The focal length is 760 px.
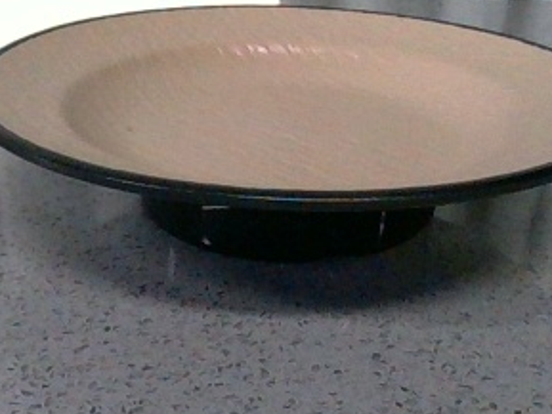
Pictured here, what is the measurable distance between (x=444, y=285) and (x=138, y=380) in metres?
0.104

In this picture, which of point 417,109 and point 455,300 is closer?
point 455,300

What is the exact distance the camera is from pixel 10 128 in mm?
222

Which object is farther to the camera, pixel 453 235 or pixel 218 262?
pixel 453 235

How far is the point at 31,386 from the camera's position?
188 millimetres

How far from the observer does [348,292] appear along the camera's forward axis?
0.238m

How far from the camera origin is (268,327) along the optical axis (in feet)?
0.713

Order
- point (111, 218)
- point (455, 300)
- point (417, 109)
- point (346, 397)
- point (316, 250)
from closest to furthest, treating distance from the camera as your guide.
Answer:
1. point (346, 397)
2. point (455, 300)
3. point (316, 250)
4. point (111, 218)
5. point (417, 109)

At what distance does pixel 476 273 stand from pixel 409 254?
0.023 meters

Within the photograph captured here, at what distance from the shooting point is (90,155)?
23.3 centimetres

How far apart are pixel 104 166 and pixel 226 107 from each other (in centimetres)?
13.9

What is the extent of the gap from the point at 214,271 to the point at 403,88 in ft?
0.451

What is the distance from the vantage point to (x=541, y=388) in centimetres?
19.5

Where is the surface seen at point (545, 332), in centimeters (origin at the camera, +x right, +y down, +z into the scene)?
(7.7, 3.7, 22.0)

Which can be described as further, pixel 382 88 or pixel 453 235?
pixel 382 88

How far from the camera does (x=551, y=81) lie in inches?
11.73

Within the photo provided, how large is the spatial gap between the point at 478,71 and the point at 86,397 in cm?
21.8

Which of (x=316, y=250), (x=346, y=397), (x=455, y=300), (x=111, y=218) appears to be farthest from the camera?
(x=111, y=218)

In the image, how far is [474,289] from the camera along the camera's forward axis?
24.3cm

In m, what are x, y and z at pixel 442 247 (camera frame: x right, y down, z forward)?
(0.058, 0.014, 0.269)

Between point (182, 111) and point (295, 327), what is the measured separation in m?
0.136

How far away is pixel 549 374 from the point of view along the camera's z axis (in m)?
0.200

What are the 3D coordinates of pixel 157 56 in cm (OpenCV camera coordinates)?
(-5.2, -6.5, 33.7)
